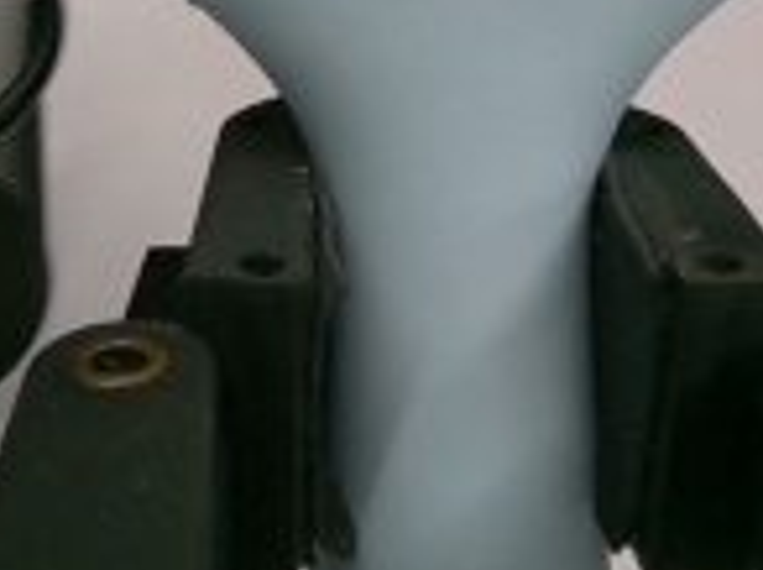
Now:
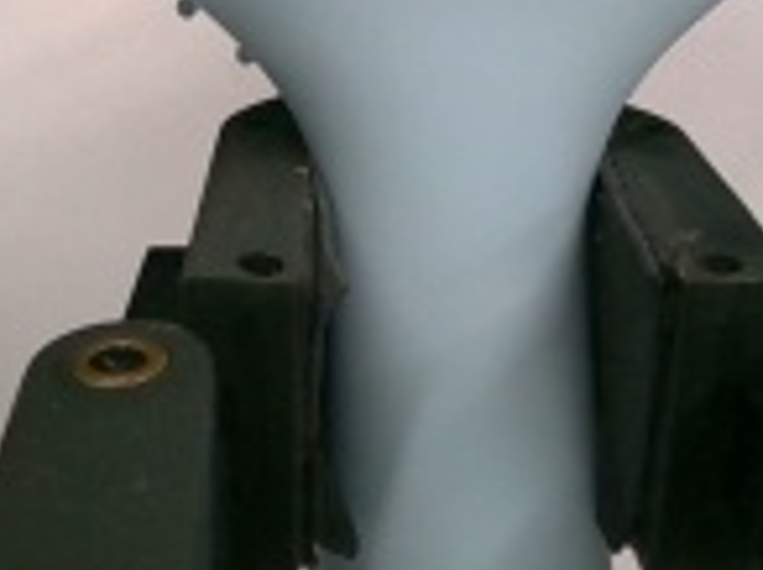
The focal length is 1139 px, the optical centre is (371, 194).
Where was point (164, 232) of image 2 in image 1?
hidden
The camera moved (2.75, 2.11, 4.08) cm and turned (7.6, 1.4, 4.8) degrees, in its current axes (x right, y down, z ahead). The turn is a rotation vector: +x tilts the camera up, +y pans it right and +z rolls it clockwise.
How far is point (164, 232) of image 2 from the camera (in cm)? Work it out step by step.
Same point in image 1: hidden, so can't triangulate
Estimated depth: about 31.3 cm
